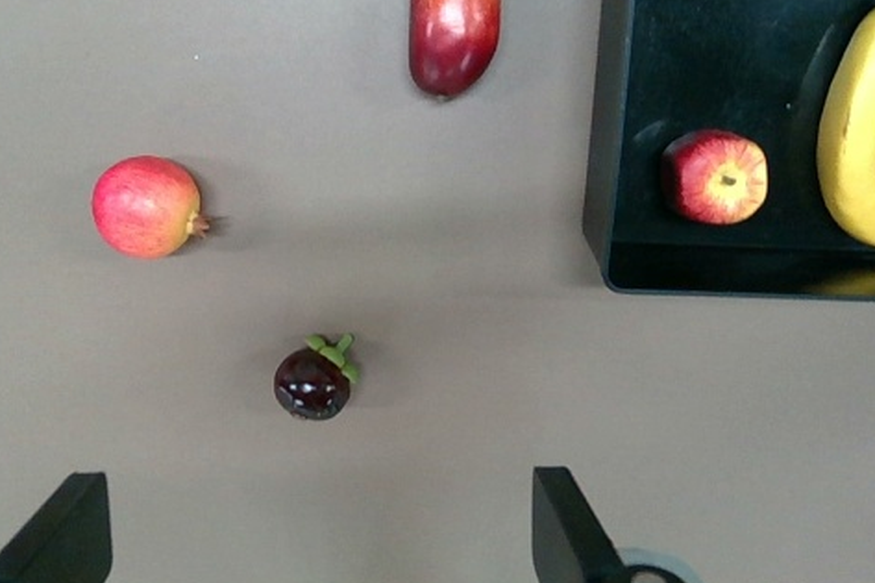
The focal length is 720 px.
In gripper coordinates, the offset from the fingertips to the apple @ (711, 169) is 24.8 centimeters right, 6.5 centimeters up and 34.1 centimeters forward.
